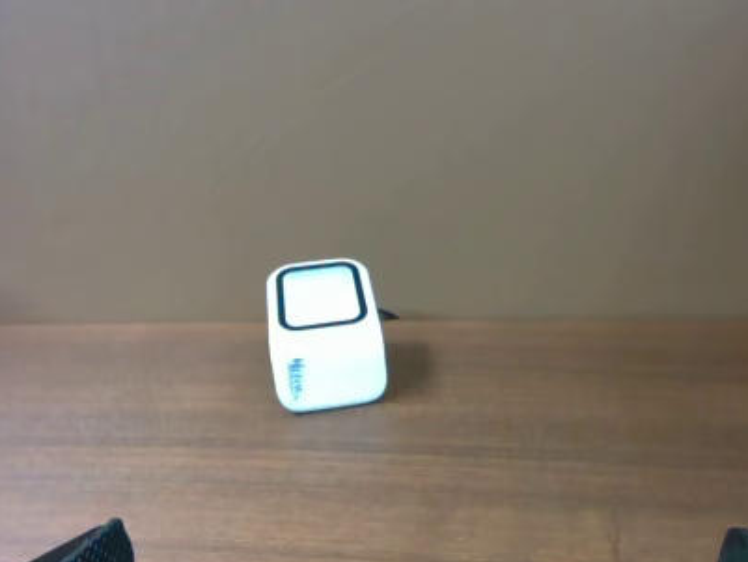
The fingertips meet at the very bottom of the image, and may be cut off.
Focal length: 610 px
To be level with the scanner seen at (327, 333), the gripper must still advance 360 mm.
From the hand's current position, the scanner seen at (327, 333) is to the left.
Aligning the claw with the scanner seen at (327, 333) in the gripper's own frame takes 77 mm to the left and 125 mm down.
